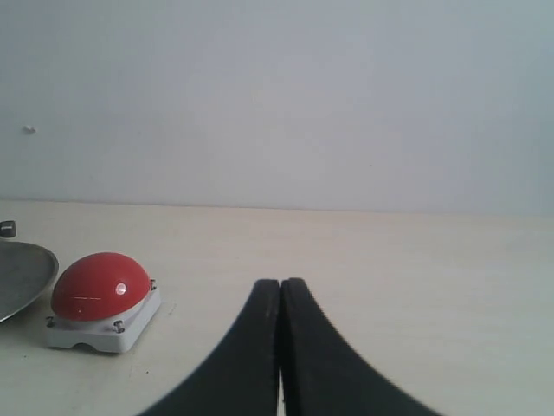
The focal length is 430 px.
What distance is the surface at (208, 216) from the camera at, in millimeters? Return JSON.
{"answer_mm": 670}
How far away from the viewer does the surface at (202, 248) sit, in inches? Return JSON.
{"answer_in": 22.9}
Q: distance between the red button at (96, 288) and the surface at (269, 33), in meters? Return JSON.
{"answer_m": 0.384}
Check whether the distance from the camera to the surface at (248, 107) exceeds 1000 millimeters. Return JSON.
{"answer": false}
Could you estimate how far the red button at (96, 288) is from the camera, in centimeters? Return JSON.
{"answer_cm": 39.5}
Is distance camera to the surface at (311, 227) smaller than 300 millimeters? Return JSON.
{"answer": false}
